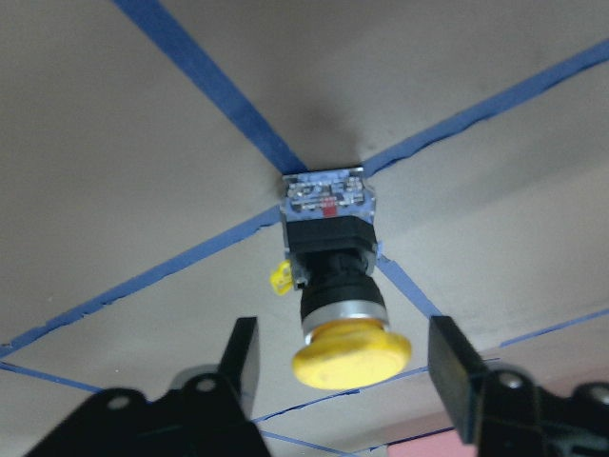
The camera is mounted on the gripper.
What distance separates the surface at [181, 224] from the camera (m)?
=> I'd say 0.200 m.
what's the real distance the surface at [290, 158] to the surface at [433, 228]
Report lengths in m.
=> About 0.092 m.
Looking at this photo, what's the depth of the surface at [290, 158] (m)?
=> Approximately 0.176 m.
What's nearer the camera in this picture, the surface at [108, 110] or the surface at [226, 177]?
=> The surface at [108, 110] is closest.
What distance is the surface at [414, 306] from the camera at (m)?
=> Its depth is about 0.296 m.
